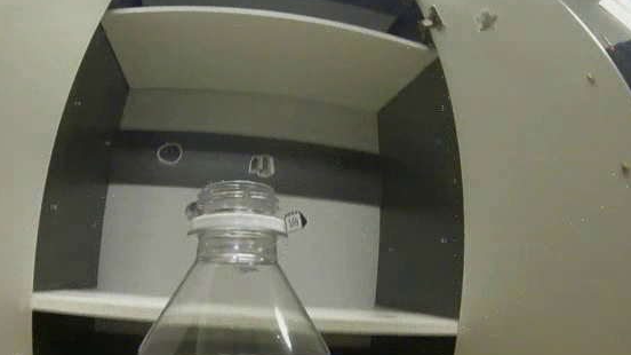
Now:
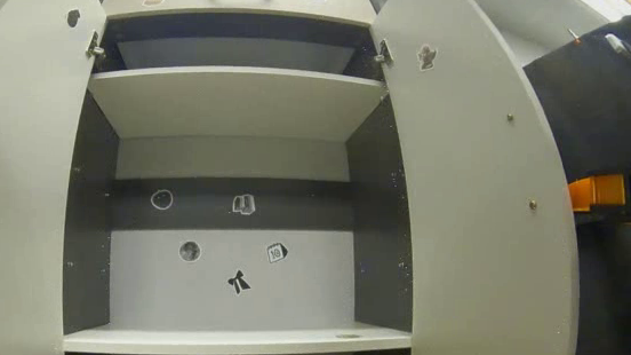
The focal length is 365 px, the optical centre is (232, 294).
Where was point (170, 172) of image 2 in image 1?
[183, 125]
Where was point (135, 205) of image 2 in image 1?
[139, 158]
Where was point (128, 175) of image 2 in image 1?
[134, 126]
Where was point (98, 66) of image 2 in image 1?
[117, 2]
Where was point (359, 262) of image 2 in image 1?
[386, 241]
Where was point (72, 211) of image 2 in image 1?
[63, 147]
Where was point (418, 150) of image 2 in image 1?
[473, 112]
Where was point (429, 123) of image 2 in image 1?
[487, 83]
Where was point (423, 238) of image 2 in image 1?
[476, 209]
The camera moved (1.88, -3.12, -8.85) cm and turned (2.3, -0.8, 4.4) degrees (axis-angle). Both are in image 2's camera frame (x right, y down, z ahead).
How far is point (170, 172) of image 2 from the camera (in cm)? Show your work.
Same point in image 1: (183, 125)
Lens distortion: too large to triangulate
Depth by eye ≈ 66.9 cm
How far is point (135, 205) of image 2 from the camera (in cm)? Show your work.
Same point in image 1: (139, 158)
Lens distortion: too large to triangulate
Depth by eye ≈ 66.6 cm
